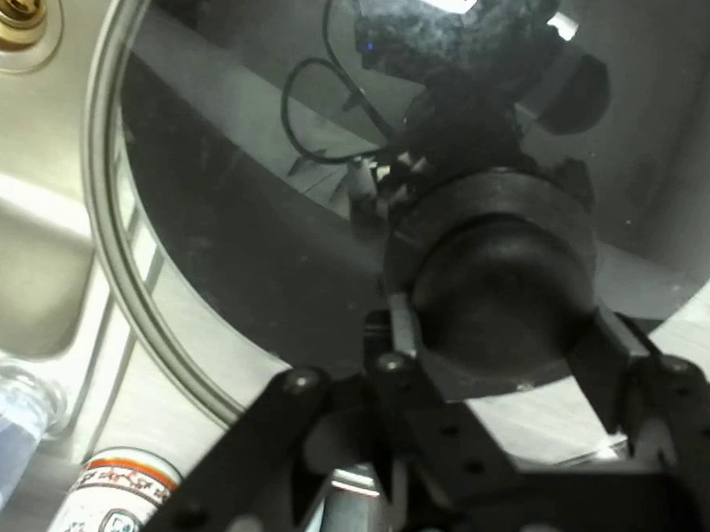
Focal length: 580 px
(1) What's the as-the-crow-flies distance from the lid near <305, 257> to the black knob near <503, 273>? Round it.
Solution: approx. 3 in
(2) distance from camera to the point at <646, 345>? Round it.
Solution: approx. 5 in
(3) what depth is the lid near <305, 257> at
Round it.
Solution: approx. 7 in
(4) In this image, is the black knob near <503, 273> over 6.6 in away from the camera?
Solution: no
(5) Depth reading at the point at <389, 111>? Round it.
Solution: approx. 7 in
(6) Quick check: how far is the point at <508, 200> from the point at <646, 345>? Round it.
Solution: approx. 2 in
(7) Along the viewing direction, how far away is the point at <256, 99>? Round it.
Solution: approx. 7 in
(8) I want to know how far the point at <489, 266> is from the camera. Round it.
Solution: approx. 5 in
